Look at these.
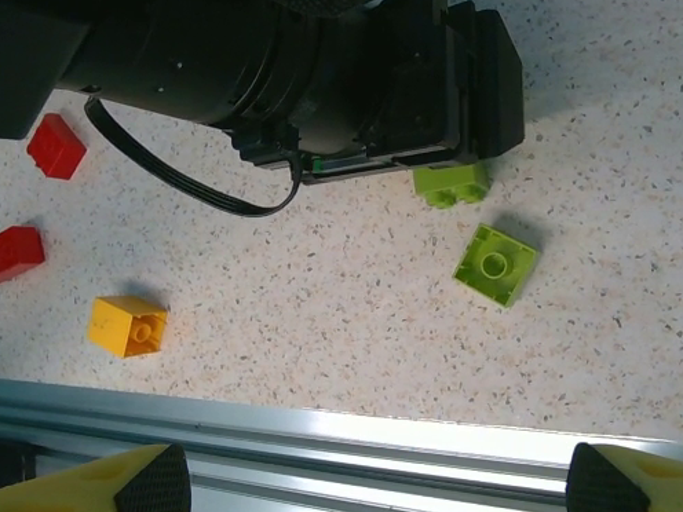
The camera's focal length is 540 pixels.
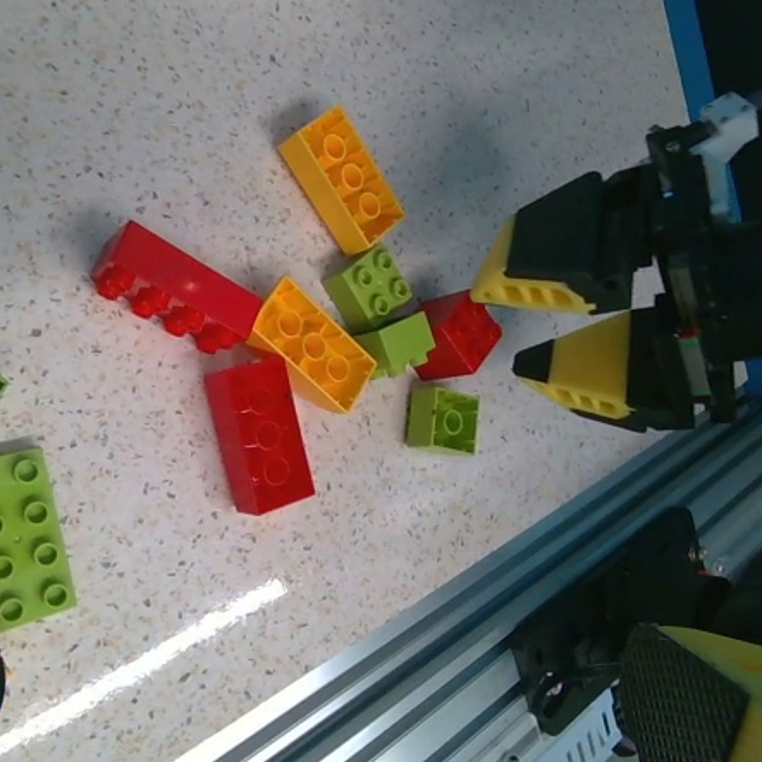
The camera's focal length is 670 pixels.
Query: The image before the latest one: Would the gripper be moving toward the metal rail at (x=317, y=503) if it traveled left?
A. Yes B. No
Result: A
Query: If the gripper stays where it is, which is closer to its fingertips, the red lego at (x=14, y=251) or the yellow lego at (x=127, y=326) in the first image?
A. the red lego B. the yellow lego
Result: B
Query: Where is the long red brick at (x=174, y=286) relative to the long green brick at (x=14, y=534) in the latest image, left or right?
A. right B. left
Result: A
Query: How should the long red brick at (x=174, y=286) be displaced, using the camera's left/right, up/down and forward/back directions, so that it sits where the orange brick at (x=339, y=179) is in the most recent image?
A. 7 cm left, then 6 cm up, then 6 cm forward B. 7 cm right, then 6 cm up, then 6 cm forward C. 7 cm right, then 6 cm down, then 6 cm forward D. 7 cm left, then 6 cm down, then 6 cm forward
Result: B
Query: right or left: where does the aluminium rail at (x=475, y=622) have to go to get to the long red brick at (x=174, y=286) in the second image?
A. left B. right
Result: A
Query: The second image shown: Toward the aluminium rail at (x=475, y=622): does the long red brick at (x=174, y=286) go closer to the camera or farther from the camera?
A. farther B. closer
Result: A
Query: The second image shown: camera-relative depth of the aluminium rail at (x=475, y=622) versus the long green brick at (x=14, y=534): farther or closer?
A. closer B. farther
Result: B
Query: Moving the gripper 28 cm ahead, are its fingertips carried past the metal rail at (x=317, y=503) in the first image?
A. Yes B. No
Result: A
